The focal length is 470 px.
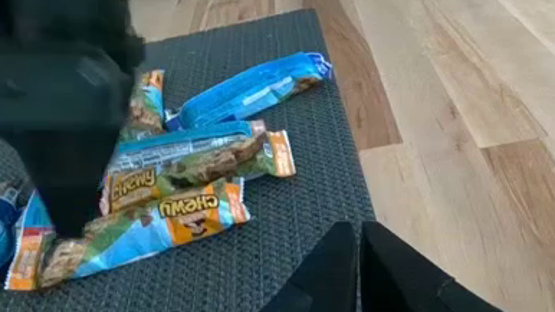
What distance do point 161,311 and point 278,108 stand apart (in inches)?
7.10

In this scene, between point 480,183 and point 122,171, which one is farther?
point 122,171

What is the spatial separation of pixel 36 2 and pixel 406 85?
271 millimetres

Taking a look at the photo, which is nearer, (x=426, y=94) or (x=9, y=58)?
(x=9, y=58)

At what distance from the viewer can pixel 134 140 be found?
333 mm

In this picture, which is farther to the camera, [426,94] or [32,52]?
[426,94]

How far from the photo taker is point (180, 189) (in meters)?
0.286

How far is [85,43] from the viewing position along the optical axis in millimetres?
151

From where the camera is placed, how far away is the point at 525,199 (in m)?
0.243

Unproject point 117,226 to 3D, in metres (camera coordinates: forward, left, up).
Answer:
(0.266, 0.088, -0.039)

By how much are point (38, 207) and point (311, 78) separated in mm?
205

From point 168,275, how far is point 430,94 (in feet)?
0.719

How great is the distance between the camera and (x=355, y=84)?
1.222 feet

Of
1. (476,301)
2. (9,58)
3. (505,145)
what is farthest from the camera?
(505,145)

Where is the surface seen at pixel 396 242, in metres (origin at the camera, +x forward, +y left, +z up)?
(0.091, -0.023, -0.017)

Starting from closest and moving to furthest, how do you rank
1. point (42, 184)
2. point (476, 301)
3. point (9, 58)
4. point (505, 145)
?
point (476, 301)
point (9, 58)
point (42, 184)
point (505, 145)

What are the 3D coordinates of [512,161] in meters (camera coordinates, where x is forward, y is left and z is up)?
(0.266, -0.137, -0.003)

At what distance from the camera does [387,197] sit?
266 mm

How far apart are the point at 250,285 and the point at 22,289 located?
0.134 metres

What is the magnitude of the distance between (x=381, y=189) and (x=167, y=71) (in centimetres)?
27.0

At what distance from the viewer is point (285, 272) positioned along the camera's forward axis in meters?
0.239

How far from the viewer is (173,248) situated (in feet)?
0.882

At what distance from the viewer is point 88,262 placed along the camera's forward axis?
0.849 feet
